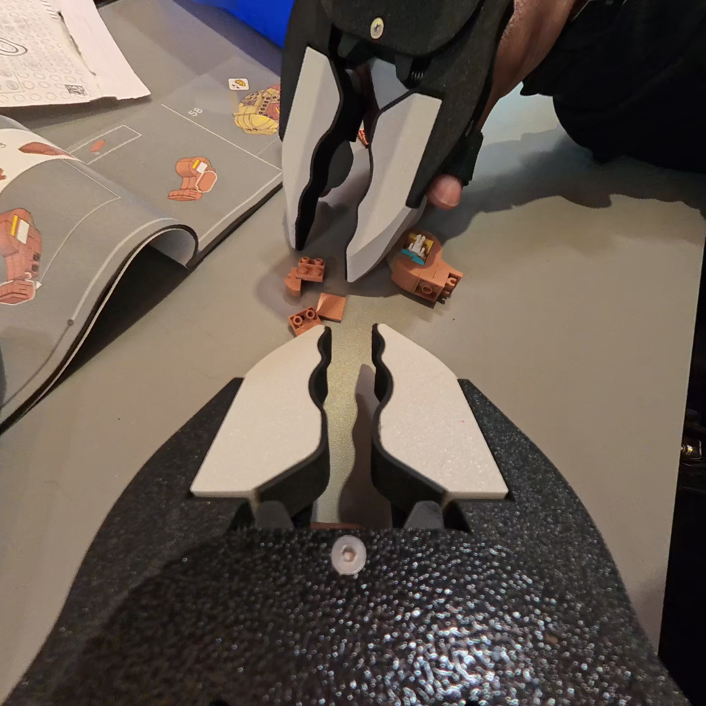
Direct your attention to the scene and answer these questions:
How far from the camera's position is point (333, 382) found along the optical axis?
6.43 inches

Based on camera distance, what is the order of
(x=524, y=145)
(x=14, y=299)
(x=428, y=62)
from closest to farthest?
(x=428, y=62) → (x=14, y=299) → (x=524, y=145)

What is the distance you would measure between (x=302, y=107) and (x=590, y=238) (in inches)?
8.90

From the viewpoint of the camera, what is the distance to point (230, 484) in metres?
0.063

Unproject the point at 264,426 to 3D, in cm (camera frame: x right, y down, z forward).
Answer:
(-2.3, 1.9, 7.7)

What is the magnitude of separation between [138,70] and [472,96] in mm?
294

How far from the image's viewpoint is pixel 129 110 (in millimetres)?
227

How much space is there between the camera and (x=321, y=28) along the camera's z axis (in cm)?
13.3

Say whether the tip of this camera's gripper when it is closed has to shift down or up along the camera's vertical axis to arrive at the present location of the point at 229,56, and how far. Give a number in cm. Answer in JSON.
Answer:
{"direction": "up", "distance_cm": 25.9}

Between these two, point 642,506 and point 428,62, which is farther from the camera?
point 642,506

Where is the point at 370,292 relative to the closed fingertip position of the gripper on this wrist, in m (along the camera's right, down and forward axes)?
(0.012, -0.027, 0.046)

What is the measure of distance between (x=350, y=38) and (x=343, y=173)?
0.075m

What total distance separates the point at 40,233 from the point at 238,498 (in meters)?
0.177

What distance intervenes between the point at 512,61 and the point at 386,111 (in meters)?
0.071

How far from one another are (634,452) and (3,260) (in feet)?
1.134

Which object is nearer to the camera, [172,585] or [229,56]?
[172,585]

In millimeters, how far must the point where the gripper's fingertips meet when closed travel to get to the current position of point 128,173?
193

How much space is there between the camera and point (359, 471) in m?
0.147

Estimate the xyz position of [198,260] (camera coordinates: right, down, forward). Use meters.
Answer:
(-0.095, -0.057, 0.182)

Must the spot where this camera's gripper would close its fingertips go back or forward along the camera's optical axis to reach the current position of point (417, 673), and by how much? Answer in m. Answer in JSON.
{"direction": "back", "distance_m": 0.105}

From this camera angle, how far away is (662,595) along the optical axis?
0.458 feet

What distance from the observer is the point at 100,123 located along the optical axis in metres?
0.217

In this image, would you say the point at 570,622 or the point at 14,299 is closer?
the point at 570,622

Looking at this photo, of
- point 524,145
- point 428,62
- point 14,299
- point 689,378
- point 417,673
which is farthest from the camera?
point 524,145

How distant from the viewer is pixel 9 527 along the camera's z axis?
0.406 feet

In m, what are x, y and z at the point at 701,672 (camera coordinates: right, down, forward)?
(0.150, 0.138, 0.128)

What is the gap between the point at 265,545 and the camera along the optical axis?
1.97 inches
